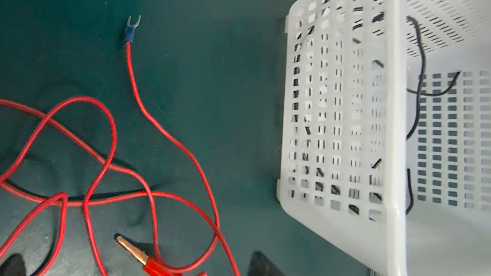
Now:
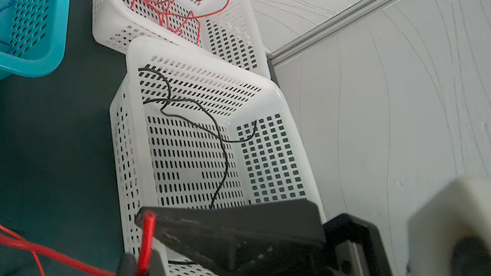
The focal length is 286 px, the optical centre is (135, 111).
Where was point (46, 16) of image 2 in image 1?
out of view
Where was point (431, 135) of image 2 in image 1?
out of view
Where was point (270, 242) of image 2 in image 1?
moved
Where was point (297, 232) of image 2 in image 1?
moved
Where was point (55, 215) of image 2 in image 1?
[214, 130]
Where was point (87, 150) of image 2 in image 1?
[253, 59]
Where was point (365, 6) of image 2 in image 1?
out of view
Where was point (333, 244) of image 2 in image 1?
moved
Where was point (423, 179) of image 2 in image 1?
out of view
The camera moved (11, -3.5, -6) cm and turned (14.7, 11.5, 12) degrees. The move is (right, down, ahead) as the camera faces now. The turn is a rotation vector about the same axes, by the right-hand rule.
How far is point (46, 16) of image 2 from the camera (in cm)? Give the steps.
Same point in image 1: out of view, so can't triangulate
Depth ≈ 27.2 cm
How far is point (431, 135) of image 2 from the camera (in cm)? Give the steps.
Same point in image 1: out of view, so can't triangulate
Depth ≈ 57.2 cm
